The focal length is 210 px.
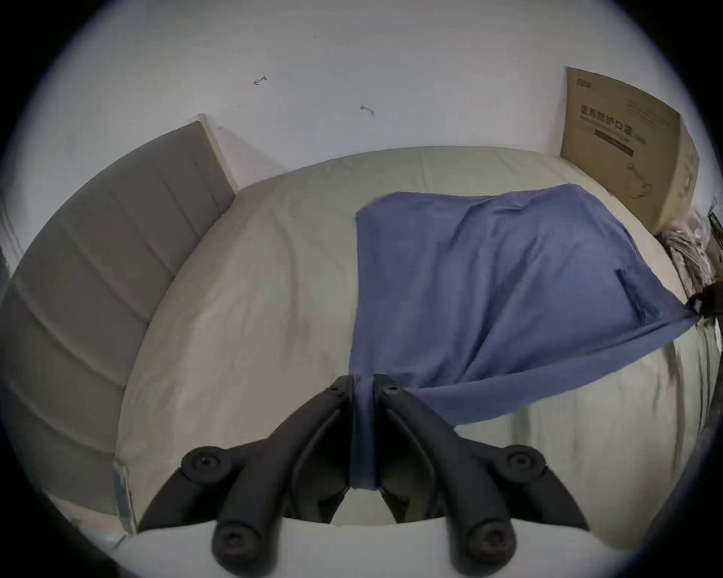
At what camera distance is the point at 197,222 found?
0.510 meters

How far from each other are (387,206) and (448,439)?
1.161ft

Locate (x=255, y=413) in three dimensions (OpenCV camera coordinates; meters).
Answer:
(-0.115, 0.134, 0.189)

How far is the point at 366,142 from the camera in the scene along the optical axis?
0.670 meters

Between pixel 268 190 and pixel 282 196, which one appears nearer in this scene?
pixel 282 196

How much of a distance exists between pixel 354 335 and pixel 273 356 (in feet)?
0.331

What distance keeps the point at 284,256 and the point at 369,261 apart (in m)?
0.156

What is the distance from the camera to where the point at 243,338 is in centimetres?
25.5

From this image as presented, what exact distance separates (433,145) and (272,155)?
2.047ft

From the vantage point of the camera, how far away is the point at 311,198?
483mm

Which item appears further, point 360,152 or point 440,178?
point 360,152

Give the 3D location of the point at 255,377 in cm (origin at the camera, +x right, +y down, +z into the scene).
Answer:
(-12.4, 10.1, 21.6)

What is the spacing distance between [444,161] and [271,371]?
0.658 m

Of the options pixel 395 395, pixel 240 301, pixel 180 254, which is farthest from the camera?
pixel 180 254

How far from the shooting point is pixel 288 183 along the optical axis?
61.5cm

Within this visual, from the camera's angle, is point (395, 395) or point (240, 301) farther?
point (240, 301)

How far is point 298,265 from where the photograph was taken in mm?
325

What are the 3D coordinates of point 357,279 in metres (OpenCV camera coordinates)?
(-0.006, -0.014, 0.282)

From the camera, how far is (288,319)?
0.261 meters

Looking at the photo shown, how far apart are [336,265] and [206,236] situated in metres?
0.495

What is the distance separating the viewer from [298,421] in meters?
0.068

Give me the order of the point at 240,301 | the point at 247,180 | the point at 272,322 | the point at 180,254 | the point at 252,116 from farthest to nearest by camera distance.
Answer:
the point at 247,180, the point at 252,116, the point at 180,254, the point at 240,301, the point at 272,322

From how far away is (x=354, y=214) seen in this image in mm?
391
